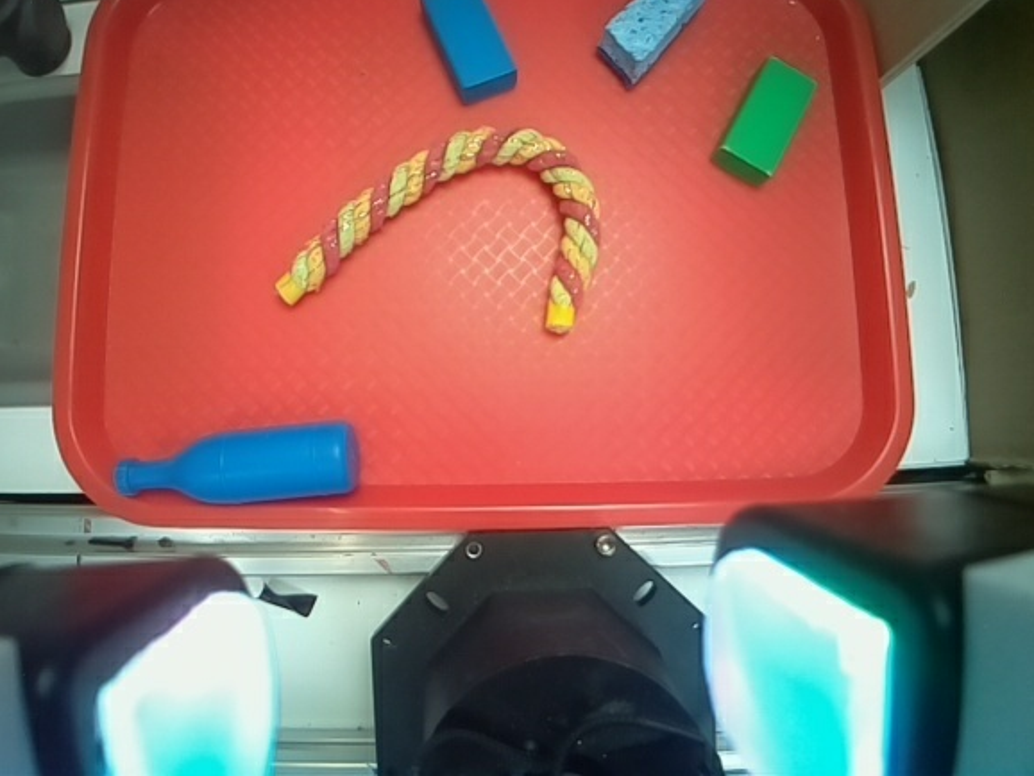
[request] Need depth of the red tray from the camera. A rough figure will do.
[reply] 27cm
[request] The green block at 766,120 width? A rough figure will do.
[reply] 3cm
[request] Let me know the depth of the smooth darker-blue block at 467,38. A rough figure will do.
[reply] 29cm
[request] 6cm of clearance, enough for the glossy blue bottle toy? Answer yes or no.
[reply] yes
